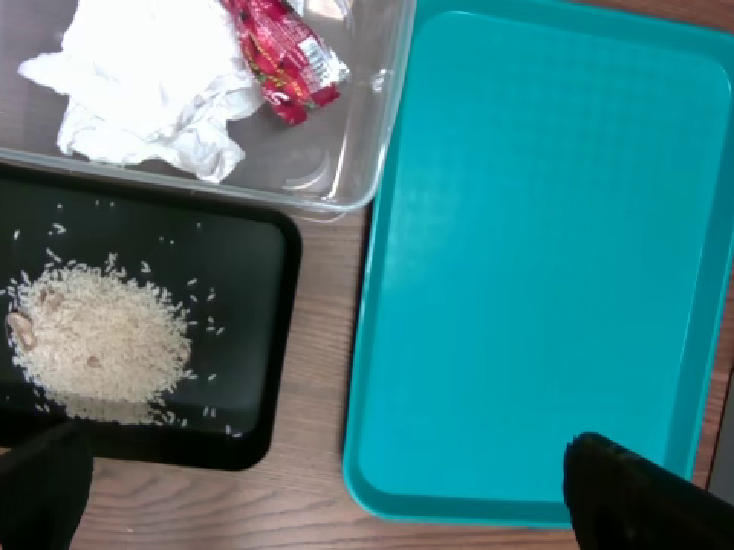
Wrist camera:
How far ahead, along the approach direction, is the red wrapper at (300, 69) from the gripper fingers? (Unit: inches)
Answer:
11.7 in more.
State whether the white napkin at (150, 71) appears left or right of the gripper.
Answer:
Left, as far as I can tell.
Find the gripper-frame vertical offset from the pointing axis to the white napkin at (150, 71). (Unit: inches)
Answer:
It's 2.0 in up in the gripper's frame.
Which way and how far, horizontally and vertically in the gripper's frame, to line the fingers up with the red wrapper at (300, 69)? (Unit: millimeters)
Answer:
It's 21 mm left and 50 mm up.
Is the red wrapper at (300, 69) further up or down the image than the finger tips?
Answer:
In the image, the red wrapper at (300, 69) appears further up.
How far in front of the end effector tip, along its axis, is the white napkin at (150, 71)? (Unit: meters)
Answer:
It's 0.286 m.
